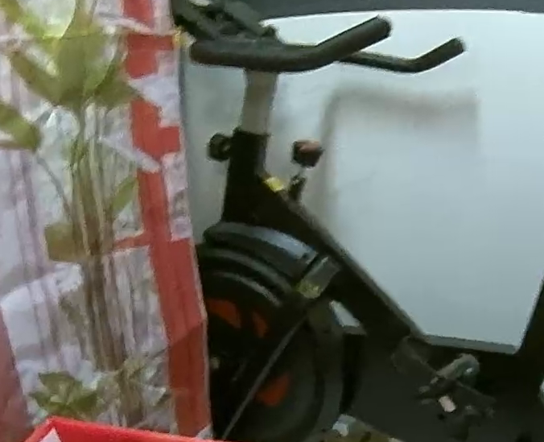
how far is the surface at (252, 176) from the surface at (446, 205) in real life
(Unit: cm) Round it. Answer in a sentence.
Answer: Taking depth into account, the surface at (446, 205) and the surface at (252, 176) are 40 centimeters apart.
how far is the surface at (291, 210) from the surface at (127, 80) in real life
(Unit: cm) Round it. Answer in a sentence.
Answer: Taking depth into account, the surface at (127, 80) and the surface at (291, 210) are 37 centimeters apart.
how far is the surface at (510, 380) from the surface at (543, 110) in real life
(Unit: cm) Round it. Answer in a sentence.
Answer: Taking depth into account, the surface at (543, 110) and the surface at (510, 380) are 52 centimeters apart.
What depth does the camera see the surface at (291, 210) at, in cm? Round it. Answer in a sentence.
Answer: Seen from the camera, the surface at (291, 210) lies at a depth of 106 centimeters.
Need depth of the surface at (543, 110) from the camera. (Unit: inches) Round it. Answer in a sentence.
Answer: Relative to the camera, the surface at (543, 110) sits at a depth of 42 inches.
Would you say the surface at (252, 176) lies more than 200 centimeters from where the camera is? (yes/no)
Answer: no
